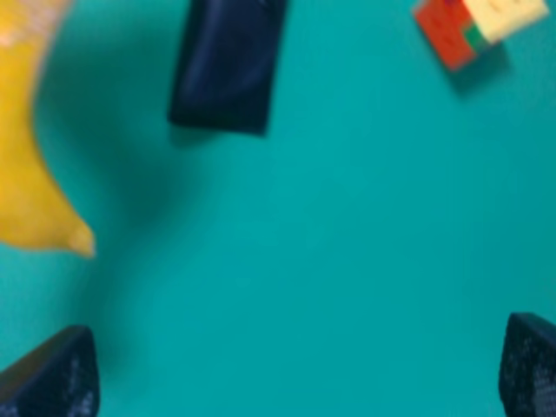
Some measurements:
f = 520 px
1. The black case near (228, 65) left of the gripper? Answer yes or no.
yes
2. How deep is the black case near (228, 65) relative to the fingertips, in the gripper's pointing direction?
0.249 metres
